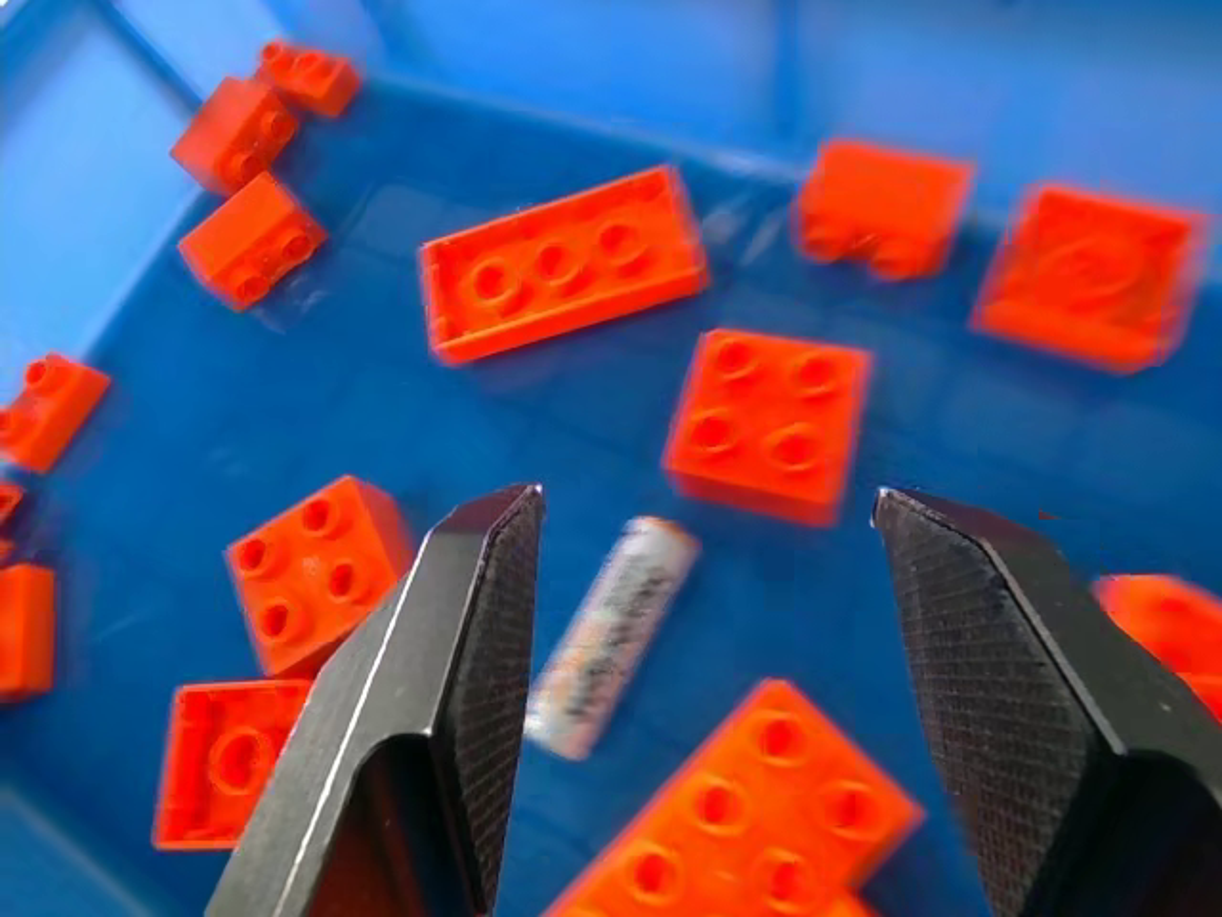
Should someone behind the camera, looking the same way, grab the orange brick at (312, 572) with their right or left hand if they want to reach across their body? right
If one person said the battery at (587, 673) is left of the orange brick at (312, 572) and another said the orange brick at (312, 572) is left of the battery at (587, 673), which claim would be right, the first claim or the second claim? the second claim
